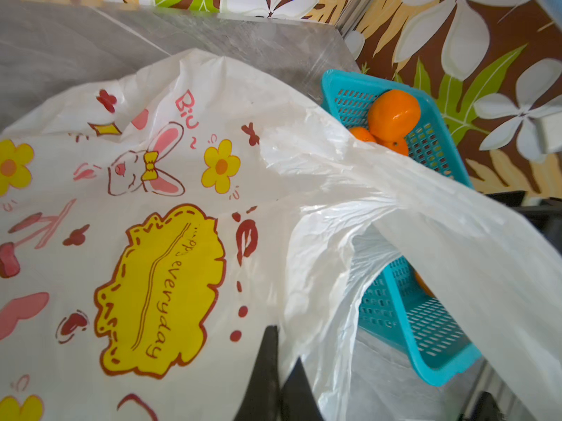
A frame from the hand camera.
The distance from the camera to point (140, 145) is 8.1 in.
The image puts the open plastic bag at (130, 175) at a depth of 7.6 in.
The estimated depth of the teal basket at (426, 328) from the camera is 12.1 in.
